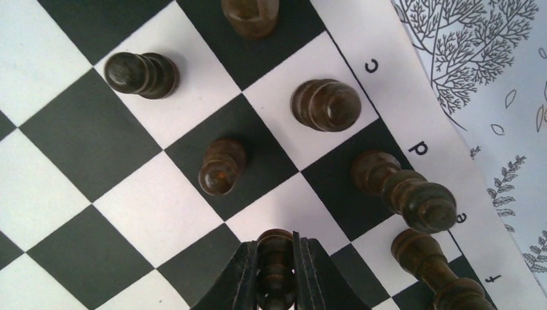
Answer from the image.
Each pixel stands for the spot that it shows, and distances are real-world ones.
Quick check: how far is the spot at pixel [52, 289] from the spot at pixel [525, 72]?
~20.9 cm
From this vantage point, how far off is the spot at pixel [511, 75]?
~10.3 cm
Compute the norm of the vector from the spot at pixel [511, 75] to the spot at pixel [507, 96].
~0.8 cm
Can you tell how far the spot at pixel [52, 289] is from the camera?
~11.7 cm
How far away does the spot at pixel [525, 72] sit from the point where this was shot?
~10.3 cm
How much distance lies between the spot at pixel [106, 39] and the spot at pixel [396, 72], point to point?
~10.2 cm
